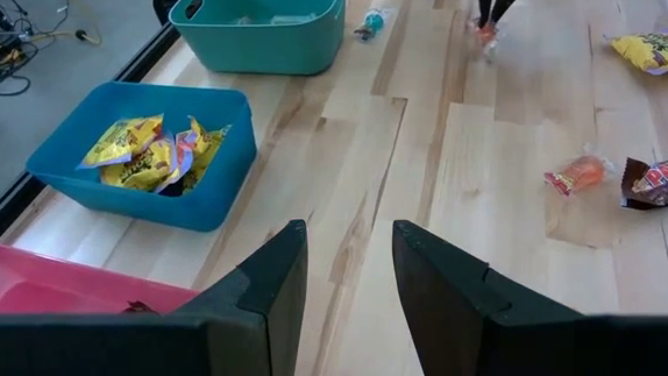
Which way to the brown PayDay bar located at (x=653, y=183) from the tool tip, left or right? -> Right.
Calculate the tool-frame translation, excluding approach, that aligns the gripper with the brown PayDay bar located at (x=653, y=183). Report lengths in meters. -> Move the gripper 0.240 m right and 0.049 m down.
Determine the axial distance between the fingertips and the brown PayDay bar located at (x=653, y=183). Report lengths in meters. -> 0.162 m from the fingertips.
